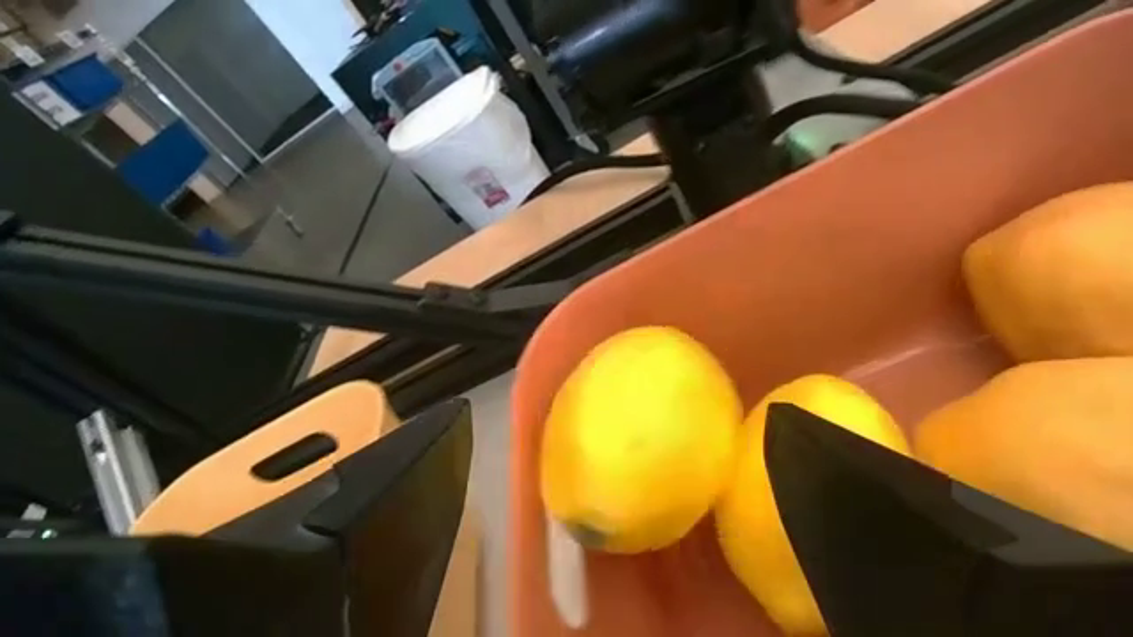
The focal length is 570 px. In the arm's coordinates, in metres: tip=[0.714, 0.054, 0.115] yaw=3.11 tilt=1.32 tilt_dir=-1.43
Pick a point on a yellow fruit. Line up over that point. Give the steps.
Yellow fruit: at (638, 443)
Going straight down, the gripper lands at: (739, 549)
Gap right in the picture ≈ -0.010 m
Gap up in the picture ≈ 0.017 m
Picture right, in the arm's axes = (cos(yaw), sin(yaw)) = (cos(3.11), sin(3.11)) = (-1.000, 0.032)
Picture up, in the arm's axes = (-sin(yaw), cos(yaw)) = (-0.032, -1.000)
Move = gap right × picture right + gap up × picture up = -0.010 × (-1.000, 0.032) + 0.017 × (-0.032, -1.000) = (0.009, -0.017) m
Goal = tip + move = (0.714, 0.054) + (0.009, -0.017) = (0.723, 0.037) m
Length of the move = √(0.009² + (-0.017)²) = 0.019 m
Lined up to begin with (within 0.02 m)? 0.019 < 0.02, so yes
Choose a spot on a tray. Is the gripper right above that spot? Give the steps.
Tray: at (744, 230)
Going straight down, the gripper lands at: (739, 549)
Gap right in the picture ≈ 0.034 m
Gap up in the picture ≈ 0.079 m
Picture right, in the arm's axes = (cos(yaw), sin(yaw)) = (cos(3.11), sin(3.11)) = (-1.000, 0.032)
Picture up, in the arm's axes = (-sin(yaw), cos(yaw)) = (-0.032, -1.000)
Move = gap right × picture right + gap up × picture up = 0.034 × (-1.000, 0.032) + 0.079 × (-0.032, -1.000) = (-0.037, -0.078) m
Goal = tip + move = (0.714, 0.054) + (-0.037, -0.078) = (0.677, -0.024) m
Length of the move = √((-0.037)² + (-0.078)²) = 0.086 m
Lined up (within 0.02 m)? 0.086 ≥ 0.02, so no
